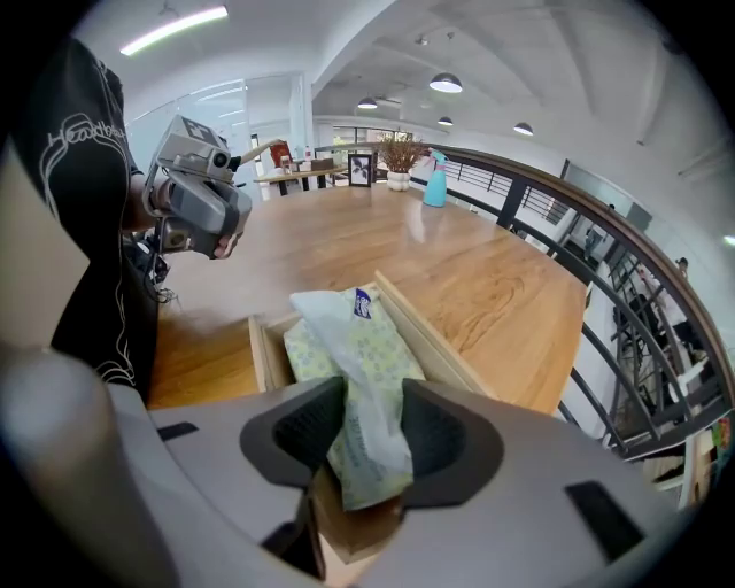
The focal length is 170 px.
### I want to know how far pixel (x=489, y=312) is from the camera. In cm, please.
About 29.0 centimeters.

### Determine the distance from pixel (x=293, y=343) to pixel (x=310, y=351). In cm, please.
About 1.7 centimeters.

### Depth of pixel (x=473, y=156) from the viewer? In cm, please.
About 72.1 centimeters.

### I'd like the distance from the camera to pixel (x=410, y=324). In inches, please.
About 6.2 inches.

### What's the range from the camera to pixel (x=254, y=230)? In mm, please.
About 517 millimeters.

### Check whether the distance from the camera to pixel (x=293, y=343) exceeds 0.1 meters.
Yes.

